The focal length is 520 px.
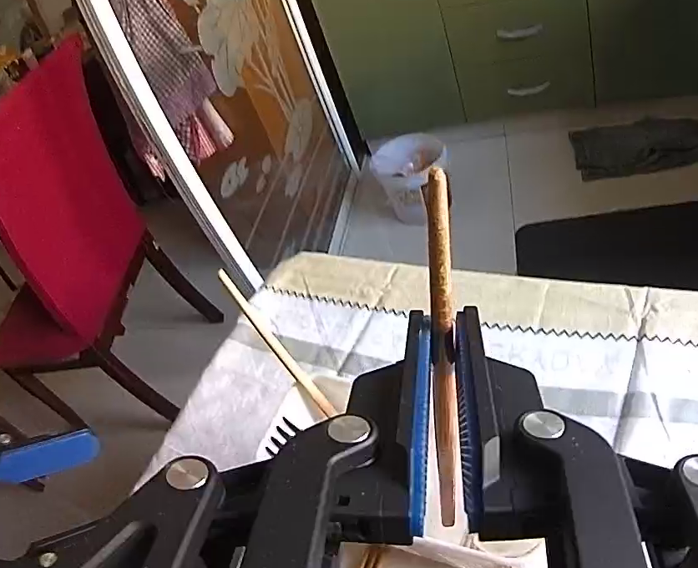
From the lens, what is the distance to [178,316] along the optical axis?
1729 mm

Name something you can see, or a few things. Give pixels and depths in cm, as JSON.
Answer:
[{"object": "red chair", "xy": [54, 188], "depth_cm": 97.4}]

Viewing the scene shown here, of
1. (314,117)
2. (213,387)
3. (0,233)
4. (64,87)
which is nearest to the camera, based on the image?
(213,387)

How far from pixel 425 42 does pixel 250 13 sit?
61.4 cm

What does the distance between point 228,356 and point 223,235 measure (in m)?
0.56

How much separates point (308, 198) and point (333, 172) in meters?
0.24

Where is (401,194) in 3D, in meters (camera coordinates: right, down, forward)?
(0.158, -0.274, 1.552)

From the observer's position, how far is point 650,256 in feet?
3.96

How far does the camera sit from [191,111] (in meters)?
0.98

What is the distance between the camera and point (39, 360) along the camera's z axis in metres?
1.13

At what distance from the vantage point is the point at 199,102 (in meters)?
1.01

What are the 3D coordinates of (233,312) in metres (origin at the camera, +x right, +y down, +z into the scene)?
(-0.375, 0.099, 1.642)

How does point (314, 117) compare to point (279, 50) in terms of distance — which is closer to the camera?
point (279, 50)

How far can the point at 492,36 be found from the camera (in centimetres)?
145.7

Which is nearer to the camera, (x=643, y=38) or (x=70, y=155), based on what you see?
(x=70, y=155)

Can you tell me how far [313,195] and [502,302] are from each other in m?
1.14

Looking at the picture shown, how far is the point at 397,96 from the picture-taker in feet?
5.62

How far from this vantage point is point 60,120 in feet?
3.16
